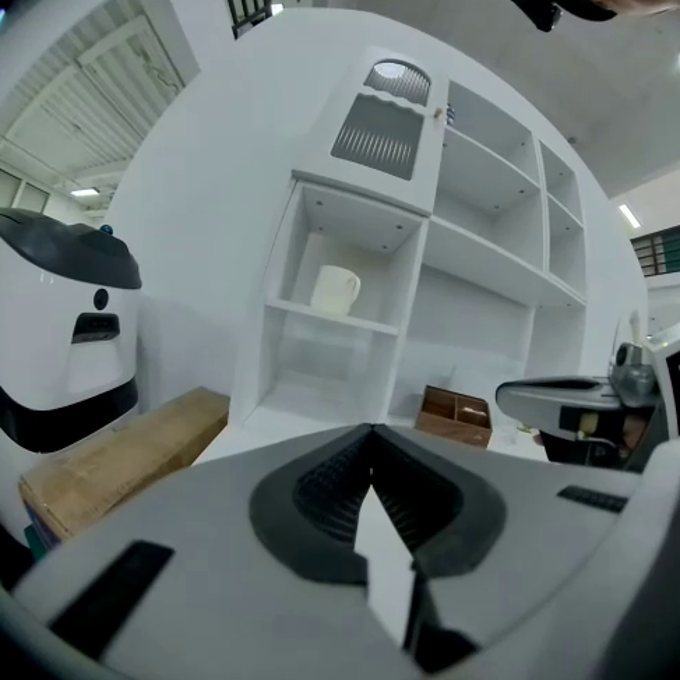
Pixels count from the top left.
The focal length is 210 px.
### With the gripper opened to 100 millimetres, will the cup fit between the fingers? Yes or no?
yes

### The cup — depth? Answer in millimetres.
approx. 409 millimetres

